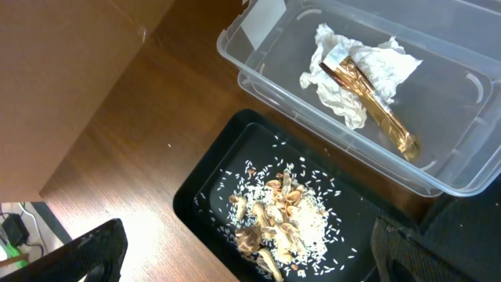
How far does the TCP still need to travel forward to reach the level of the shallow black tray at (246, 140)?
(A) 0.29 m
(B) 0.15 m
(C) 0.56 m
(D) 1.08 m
A
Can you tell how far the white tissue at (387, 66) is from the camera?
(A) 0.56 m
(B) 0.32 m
B
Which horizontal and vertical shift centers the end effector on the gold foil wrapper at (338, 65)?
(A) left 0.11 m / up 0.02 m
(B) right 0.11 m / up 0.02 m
B
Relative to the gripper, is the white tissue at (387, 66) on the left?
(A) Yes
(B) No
B
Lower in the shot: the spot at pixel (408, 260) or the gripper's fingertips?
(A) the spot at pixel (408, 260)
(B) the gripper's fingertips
A
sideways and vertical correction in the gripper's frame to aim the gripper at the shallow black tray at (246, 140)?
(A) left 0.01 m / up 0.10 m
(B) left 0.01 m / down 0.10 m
B
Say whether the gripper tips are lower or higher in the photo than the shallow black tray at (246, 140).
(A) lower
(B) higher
A
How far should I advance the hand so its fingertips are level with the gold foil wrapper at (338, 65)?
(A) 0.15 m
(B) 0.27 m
B
